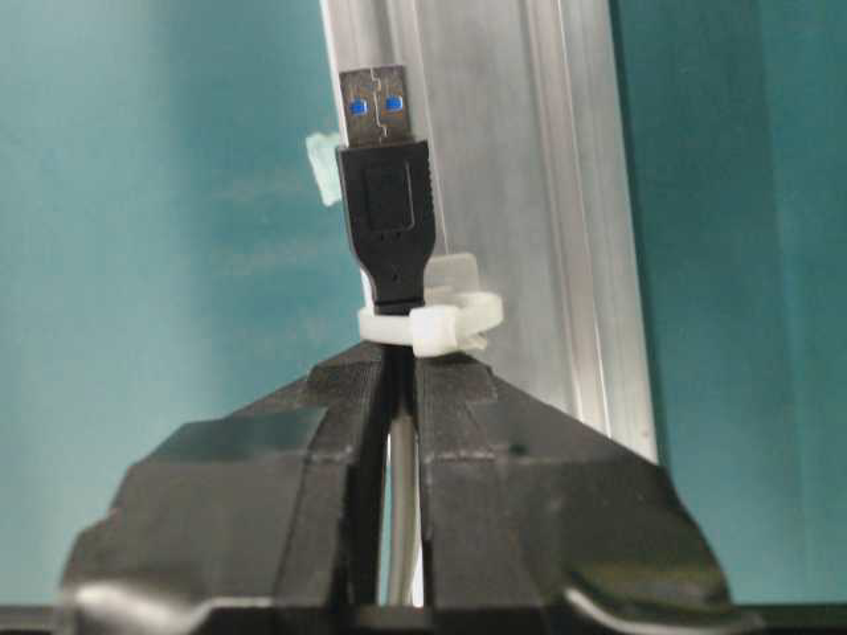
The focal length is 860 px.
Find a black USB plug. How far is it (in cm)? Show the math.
Location: (384, 166)
Edges: (370, 69), (405, 313)
Apparent size = √((405 − 370)² + (313 − 69)²) = 246 px
Real size ≈ 4.2 cm
Distance from the camera = focal length × real size ÷ apparent size = 860 × 4.2 ÷ 246 = 14.7 cm
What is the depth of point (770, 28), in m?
0.210
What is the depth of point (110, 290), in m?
0.214
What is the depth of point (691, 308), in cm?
21.8
